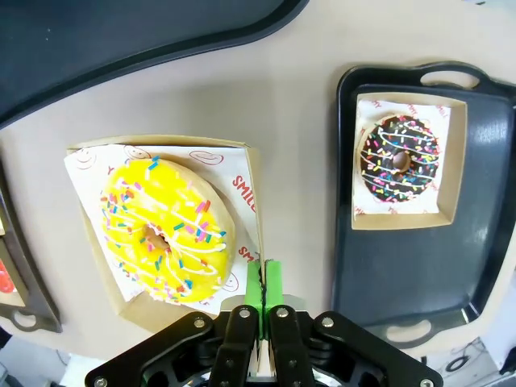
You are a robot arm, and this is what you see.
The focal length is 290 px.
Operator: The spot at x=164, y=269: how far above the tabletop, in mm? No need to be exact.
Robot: ~181 mm
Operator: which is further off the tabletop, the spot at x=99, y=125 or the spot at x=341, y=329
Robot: the spot at x=341, y=329
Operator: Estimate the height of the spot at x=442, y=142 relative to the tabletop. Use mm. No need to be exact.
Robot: ~22 mm
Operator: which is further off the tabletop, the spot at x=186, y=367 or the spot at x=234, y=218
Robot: the spot at x=186, y=367
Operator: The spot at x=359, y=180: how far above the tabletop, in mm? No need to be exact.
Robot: ~34 mm
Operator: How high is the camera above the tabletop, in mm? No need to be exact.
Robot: ~314 mm
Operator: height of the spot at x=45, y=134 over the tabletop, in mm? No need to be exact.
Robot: ~0 mm
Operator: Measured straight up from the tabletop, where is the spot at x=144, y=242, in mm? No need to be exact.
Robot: ~176 mm
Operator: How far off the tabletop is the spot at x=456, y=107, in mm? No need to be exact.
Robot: ~32 mm
